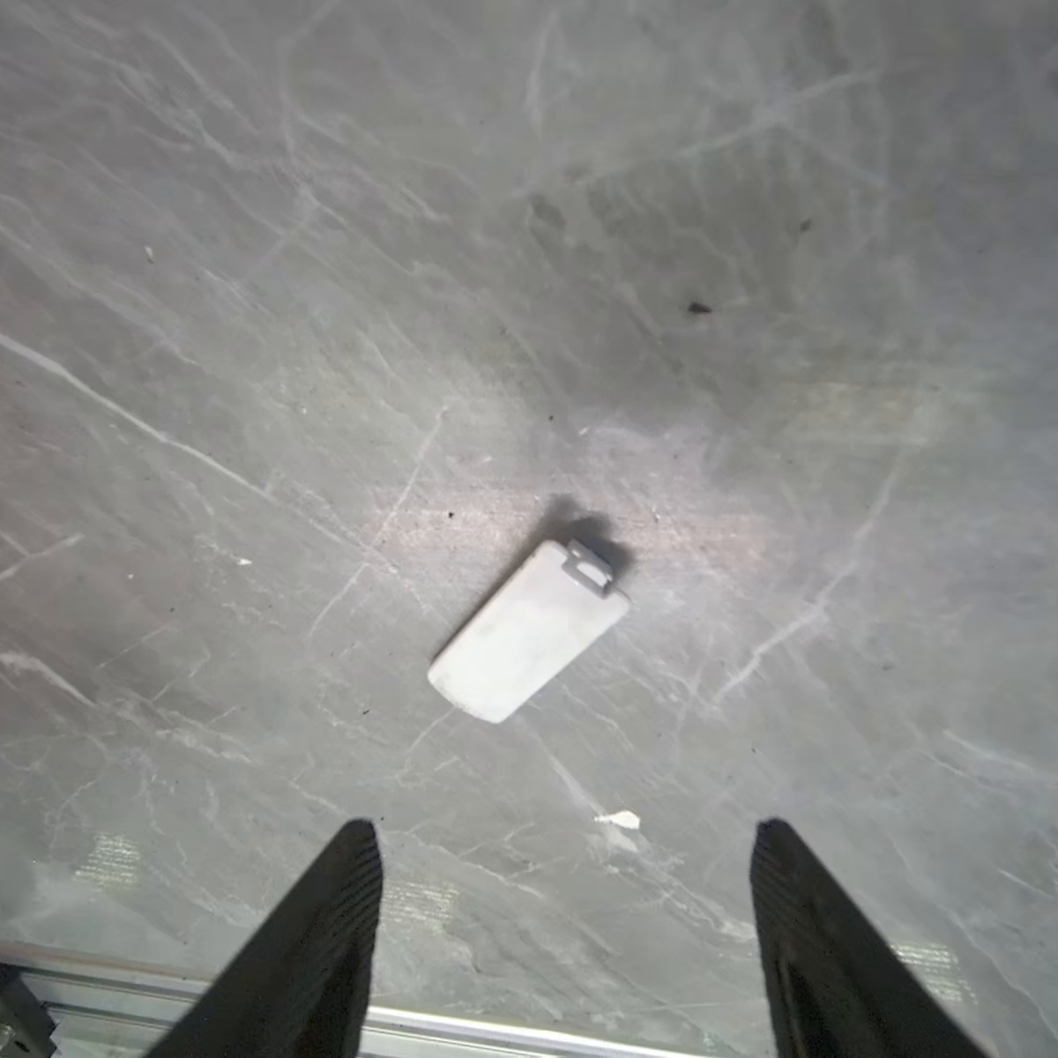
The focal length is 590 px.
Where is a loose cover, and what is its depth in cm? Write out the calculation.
Pixel: (528, 633)
Opposite edges: (490, 593), (565, 668)
Apparent size = √((565 − 490)² + (668 − 593)²) = 106 px
Physical size ≈ 2.6 cm
Distance = focal length × physical size / apparent size = 590 × 2.6 / 106 = 14.5 cm
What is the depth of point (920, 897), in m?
0.178
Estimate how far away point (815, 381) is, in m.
0.117
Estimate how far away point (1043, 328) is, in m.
0.108
